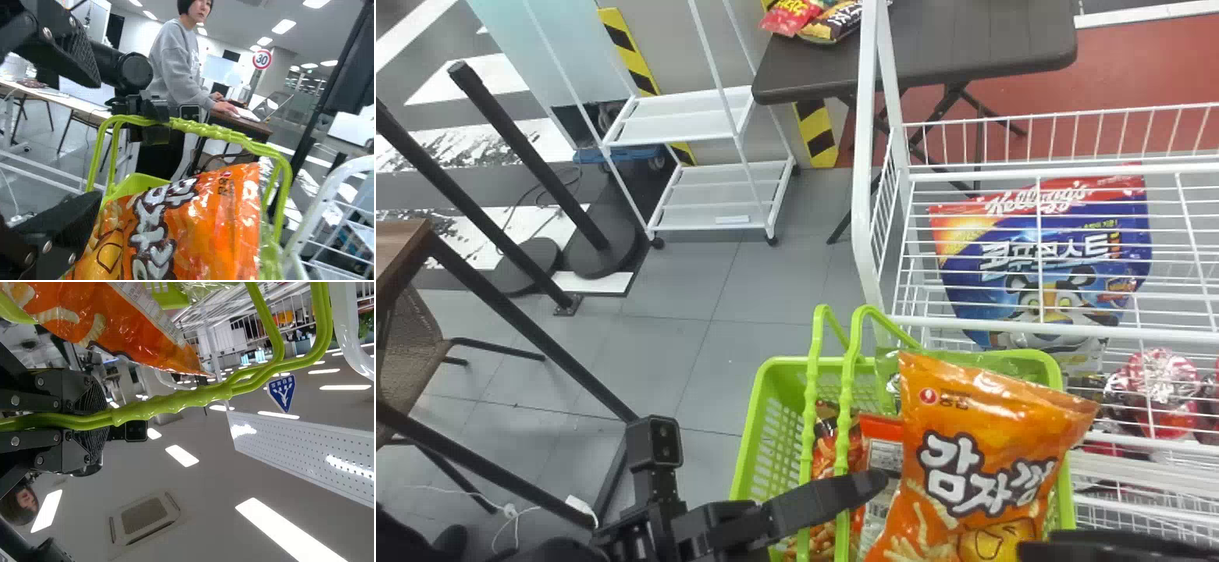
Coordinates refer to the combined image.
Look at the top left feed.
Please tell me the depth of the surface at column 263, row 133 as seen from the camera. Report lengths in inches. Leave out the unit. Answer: 46.0
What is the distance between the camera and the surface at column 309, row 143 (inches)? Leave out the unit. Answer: 71.0
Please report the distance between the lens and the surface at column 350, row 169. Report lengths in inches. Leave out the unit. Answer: 12.0
